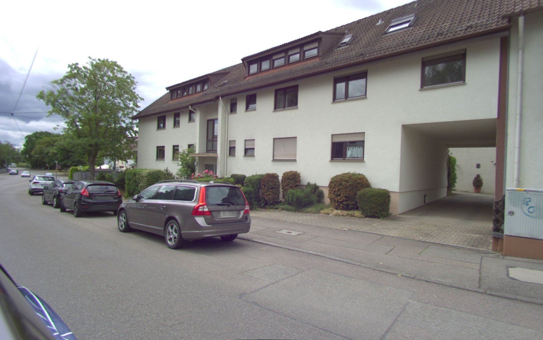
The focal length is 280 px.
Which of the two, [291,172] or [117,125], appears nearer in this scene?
[291,172]

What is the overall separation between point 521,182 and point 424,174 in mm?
5169

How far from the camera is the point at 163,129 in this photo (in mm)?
25771

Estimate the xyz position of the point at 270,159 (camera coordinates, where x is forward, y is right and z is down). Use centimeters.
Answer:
(1613, 16, -53)

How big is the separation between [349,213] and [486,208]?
7751mm

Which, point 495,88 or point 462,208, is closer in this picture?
point 495,88

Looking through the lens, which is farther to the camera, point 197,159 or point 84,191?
point 197,159

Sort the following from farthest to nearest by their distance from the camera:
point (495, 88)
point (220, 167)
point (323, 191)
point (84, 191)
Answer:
point (220, 167), point (323, 191), point (84, 191), point (495, 88)

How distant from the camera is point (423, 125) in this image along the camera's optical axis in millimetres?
11339

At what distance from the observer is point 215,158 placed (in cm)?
1951

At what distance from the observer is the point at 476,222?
10261 mm

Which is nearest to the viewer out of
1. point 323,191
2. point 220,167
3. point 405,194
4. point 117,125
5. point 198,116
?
point 405,194

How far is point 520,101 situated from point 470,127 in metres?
2.52

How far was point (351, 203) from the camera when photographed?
38.3 ft

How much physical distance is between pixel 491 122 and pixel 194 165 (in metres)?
16.9

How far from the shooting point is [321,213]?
12180 millimetres

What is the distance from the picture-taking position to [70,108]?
87.6ft

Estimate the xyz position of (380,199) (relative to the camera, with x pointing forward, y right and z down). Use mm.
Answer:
(10420, 4182, 1102)

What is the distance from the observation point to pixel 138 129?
29.1 m

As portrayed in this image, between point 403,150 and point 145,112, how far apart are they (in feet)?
79.9

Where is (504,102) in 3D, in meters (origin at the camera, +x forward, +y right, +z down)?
(9.29, 7.83, -2.11)

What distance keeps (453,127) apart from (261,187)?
353 inches

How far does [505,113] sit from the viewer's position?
9290 millimetres
